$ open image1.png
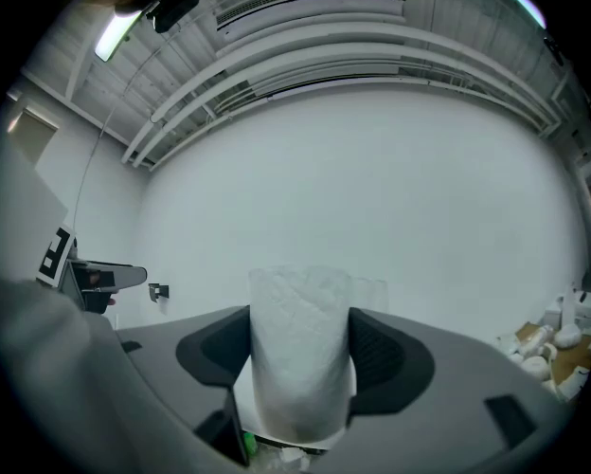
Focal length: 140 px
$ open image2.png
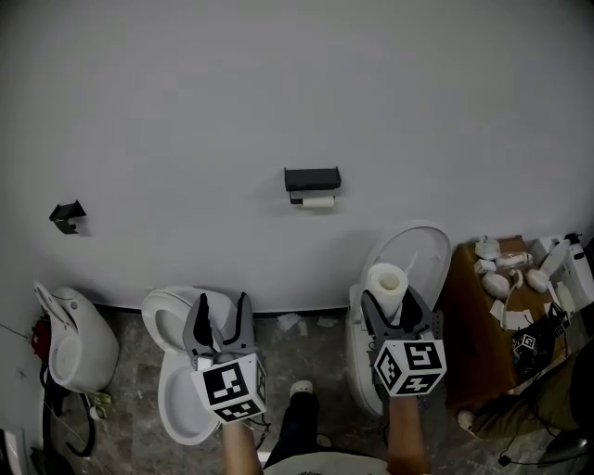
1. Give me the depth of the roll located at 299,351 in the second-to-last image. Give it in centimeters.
7 centimetres
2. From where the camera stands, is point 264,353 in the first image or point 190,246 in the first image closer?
Point 264,353 in the first image
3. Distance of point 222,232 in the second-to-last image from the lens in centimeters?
78 centimetres
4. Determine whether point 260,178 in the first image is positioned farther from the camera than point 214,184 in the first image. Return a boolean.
False
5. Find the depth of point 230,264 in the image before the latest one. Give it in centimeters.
72 centimetres
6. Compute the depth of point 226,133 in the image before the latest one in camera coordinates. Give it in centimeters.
106 centimetres
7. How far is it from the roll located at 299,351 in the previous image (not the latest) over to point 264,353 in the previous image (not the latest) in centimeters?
2 centimetres
